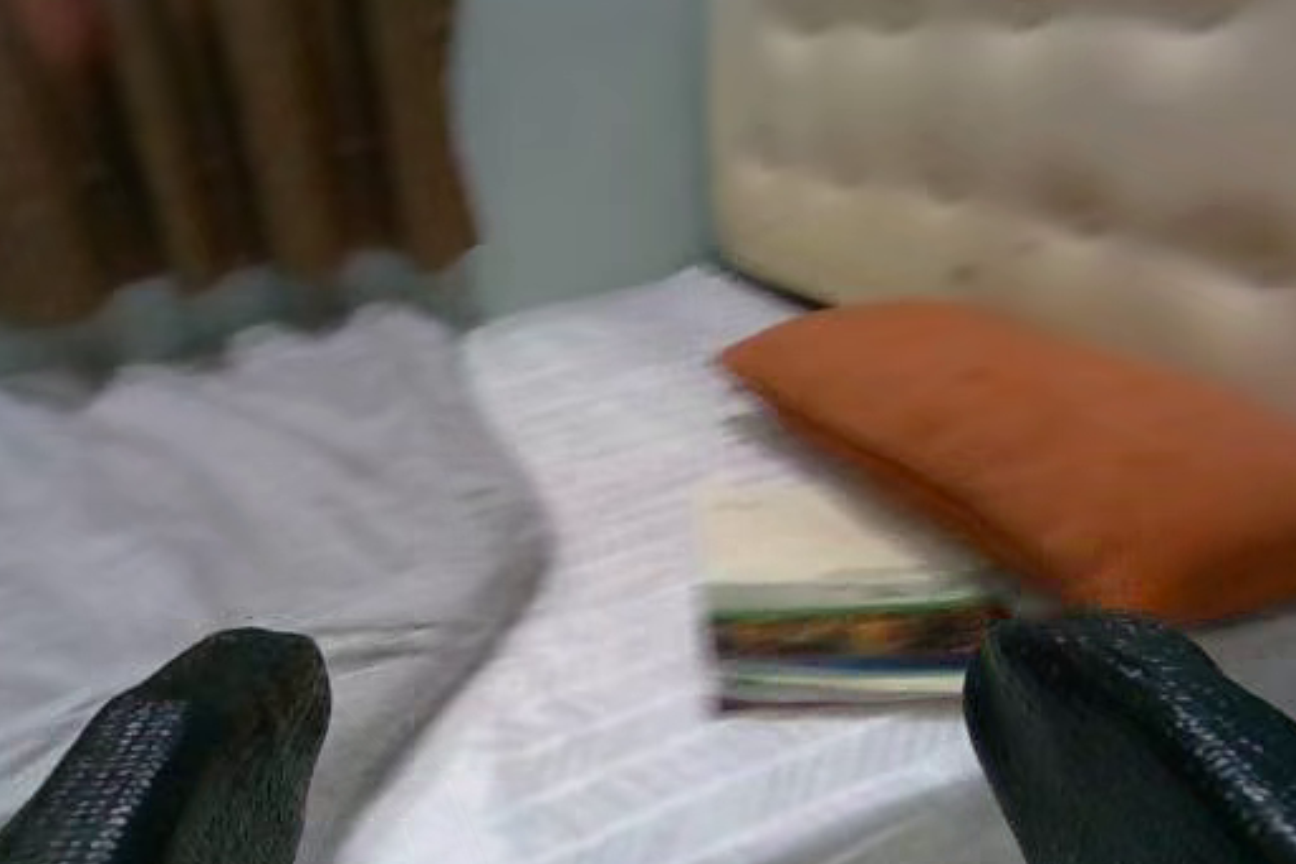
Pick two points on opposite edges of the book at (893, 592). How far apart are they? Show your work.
True size ~ 20.1 cm
Endpoints: (703, 600), (1004, 588)
Size in pixels = sqrt((1004 - 703)**2 + (600 - 588)**2) = 301 px
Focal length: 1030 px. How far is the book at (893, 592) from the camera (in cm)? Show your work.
Depth = focal length * true size / size in pixels = 1030 * 20.1 / 301 = 68.8 cm
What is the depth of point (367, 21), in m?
1.044
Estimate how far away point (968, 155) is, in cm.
90.2
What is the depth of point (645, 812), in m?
0.553
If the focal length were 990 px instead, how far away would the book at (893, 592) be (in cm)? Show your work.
Depth = focal length * true size / size in pixels = 990 * 20.1 / 301 = 66.1 cm
